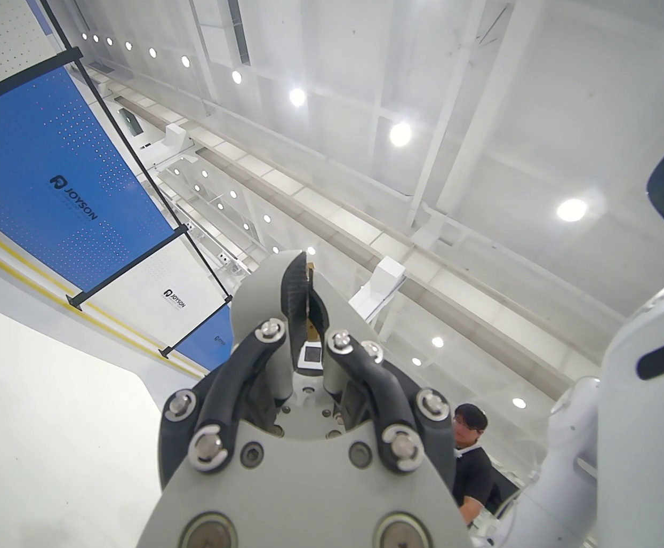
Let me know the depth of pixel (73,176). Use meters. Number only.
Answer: 1.48
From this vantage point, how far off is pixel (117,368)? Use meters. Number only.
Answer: 0.54
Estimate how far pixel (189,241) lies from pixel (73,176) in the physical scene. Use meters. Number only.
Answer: 1.08
